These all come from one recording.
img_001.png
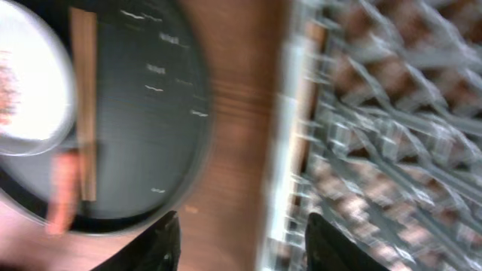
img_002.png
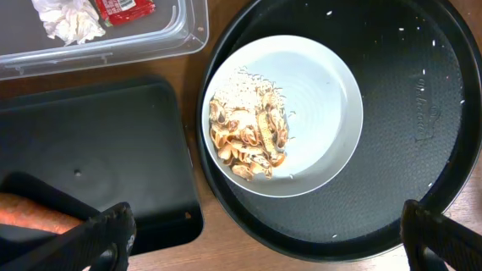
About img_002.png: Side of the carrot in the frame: left.
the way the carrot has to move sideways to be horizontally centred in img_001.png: right.
